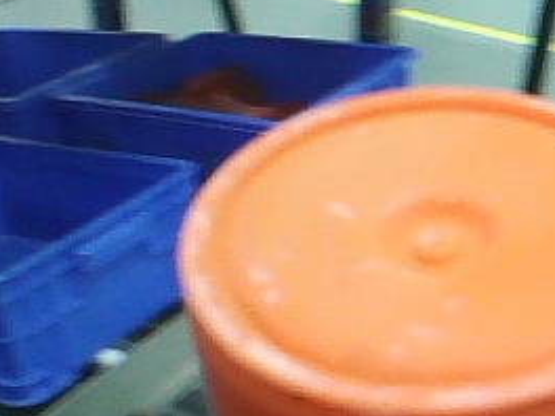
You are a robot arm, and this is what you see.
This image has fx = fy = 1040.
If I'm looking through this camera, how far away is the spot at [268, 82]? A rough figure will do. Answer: About 1.78 metres.
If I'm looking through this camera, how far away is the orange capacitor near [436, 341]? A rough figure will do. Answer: About 0.08 metres.
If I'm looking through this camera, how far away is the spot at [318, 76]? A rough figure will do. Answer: About 1.72 metres.
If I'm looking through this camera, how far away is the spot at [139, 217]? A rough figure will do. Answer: About 1.25 metres.
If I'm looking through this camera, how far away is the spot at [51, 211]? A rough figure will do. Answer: About 1.52 metres.
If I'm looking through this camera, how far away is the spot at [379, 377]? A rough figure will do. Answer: About 0.08 metres.
